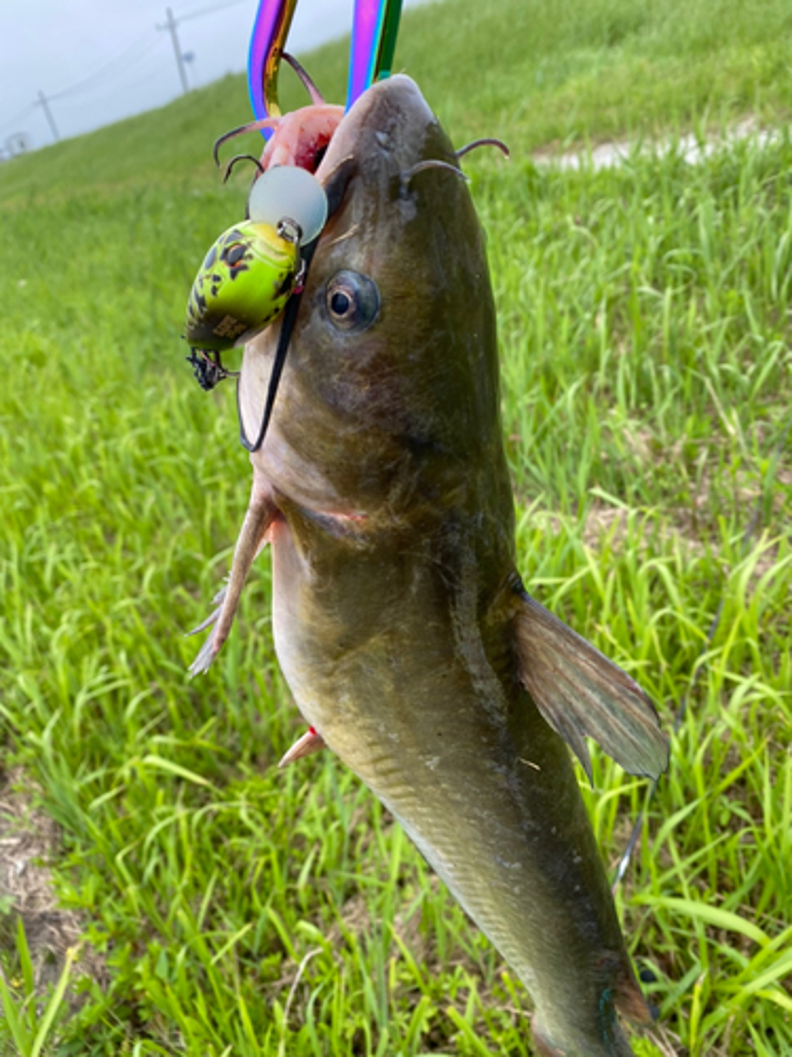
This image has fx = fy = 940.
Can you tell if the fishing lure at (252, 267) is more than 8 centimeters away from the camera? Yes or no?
Yes.
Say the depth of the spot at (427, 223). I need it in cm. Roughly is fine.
23 centimeters.
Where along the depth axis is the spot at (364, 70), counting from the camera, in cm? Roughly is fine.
22 centimeters.
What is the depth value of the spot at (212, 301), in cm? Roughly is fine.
20 centimeters.
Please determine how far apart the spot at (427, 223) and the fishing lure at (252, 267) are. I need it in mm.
51 millimeters.
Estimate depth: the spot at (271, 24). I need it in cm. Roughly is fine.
23 centimeters.
